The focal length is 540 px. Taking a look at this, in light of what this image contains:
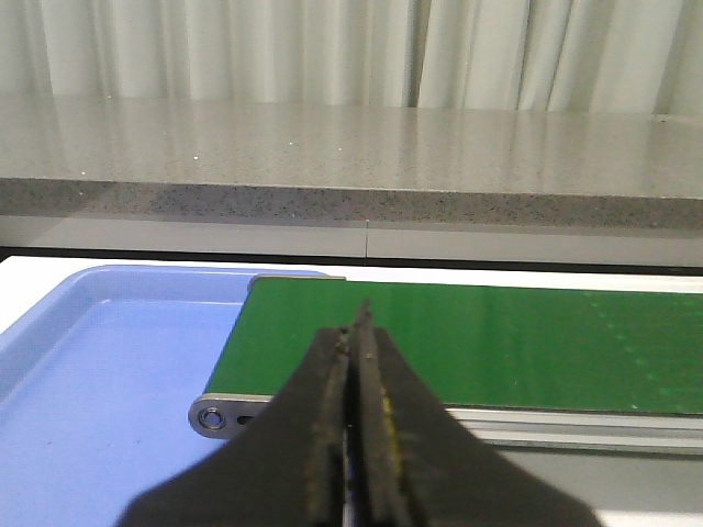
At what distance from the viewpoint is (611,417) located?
0.304 m

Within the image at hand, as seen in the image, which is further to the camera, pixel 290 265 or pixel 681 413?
pixel 290 265

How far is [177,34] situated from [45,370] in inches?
33.56

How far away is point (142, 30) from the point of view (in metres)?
1.091

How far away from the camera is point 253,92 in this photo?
1.144 m

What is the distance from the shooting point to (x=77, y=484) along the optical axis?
0.327 meters

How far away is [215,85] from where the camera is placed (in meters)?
1.137

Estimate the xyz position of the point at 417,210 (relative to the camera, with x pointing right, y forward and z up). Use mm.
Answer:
(74, 604, 32)

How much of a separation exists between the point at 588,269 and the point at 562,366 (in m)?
0.322

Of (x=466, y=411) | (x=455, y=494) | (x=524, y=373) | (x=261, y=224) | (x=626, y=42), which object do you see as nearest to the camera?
(x=455, y=494)

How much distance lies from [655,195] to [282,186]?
40.6 centimetres

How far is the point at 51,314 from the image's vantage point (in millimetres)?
463

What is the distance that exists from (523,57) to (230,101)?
62.0 cm

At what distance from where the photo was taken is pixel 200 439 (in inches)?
14.36

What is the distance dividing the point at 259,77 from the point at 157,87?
0.709 feet

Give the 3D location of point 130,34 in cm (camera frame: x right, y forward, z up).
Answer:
(-44.8, 109.4, 41.2)

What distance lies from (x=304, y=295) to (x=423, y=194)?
231 mm

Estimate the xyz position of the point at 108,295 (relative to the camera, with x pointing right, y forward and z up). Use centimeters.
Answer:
(-24.0, 53.2, -5.6)

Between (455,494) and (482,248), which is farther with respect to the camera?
(482,248)

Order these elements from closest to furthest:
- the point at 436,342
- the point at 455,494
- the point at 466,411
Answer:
the point at 455,494
the point at 466,411
the point at 436,342

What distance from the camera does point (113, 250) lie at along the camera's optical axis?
25.08 inches

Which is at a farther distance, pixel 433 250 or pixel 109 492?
pixel 433 250

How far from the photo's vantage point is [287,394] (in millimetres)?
87
